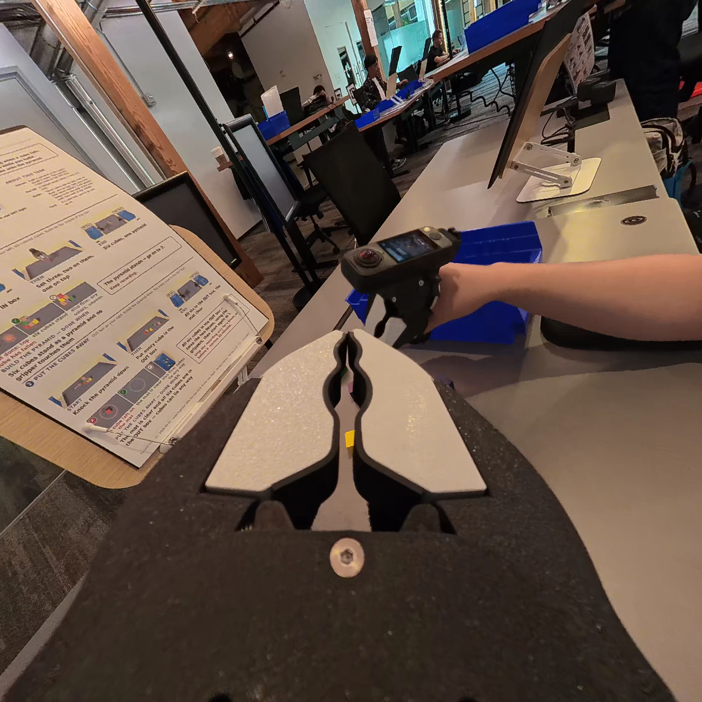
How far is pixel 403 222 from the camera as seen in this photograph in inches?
42.25

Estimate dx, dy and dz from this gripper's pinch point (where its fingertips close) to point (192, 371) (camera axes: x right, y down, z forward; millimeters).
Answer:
(-229, 38, 282)

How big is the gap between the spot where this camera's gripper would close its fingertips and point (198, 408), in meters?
0.35

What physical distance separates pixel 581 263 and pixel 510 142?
510 millimetres

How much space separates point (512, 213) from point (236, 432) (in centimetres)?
96.6

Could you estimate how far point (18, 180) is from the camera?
0.38m

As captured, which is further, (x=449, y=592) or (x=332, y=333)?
(x=332, y=333)

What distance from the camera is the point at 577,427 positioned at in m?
0.34

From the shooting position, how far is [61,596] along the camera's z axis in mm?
1341

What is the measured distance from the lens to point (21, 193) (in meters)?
0.38

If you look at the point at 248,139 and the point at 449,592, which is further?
the point at 248,139

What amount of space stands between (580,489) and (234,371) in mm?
453

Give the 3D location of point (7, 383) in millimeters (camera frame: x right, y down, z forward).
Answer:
(-364, 34, 312)

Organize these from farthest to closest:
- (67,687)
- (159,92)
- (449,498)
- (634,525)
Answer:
(159,92), (634,525), (449,498), (67,687)

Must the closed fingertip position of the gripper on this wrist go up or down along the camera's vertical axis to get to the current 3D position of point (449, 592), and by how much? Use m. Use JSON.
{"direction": "down", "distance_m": 0.045}

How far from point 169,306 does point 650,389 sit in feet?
2.05

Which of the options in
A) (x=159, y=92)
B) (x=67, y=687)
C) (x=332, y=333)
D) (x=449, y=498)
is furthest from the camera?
(x=159, y=92)

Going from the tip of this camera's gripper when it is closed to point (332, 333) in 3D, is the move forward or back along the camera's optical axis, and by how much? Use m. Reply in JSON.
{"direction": "back", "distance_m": 0.022}

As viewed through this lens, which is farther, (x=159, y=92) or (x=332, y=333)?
(x=159, y=92)

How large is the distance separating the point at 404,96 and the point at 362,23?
1.74m

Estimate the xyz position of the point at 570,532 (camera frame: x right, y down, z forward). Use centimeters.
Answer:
(4.3, 3.5, 5.7)

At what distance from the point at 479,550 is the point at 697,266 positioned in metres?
0.44

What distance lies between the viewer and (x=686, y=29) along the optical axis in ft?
6.25

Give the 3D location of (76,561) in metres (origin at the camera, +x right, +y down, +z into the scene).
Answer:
(-1.360, 1.042, 1.458)

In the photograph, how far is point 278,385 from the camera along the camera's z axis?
93 millimetres

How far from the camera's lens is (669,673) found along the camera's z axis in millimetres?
206

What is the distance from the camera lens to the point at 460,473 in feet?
0.22
